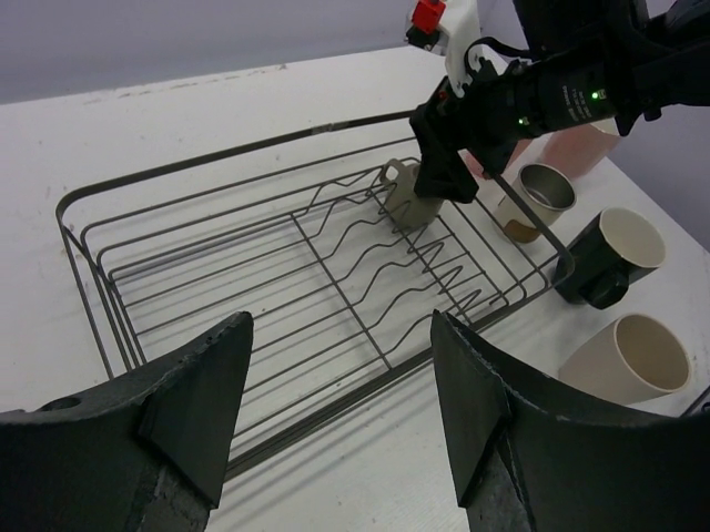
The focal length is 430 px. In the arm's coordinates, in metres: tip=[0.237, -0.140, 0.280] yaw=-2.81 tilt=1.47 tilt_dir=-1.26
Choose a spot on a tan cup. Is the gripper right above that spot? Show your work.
Tan cup: pixel (625, 376)
Where the gripper would land: (278, 482)
Offset right in the picture ~ 0.294 m
Offset up in the picture ~ 0.081 m
Picture right, in the arm's axes = (cos(yaw), sin(yaw)) = (cos(-2.81), sin(-2.81)) = (-0.946, -0.326)
Picture up, in the arm's axes = (-sin(yaw), cos(yaw)) = (0.326, -0.946)
Move = offset right * picture right + offset up * picture up = 0.294 * (-0.946, -0.326) + 0.081 * (0.326, -0.946) = (-0.252, -0.172) m
New position = tip + move = (0.237, -0.140) + (-0.252, -0.172) = (-0.015, -0.312) m
Length of the move = sqrt((-0.252)**2 + (-0.172)**2) = 0.305 m
Lined up (within 0.02 m)? 0.305 >= 0.02, so no
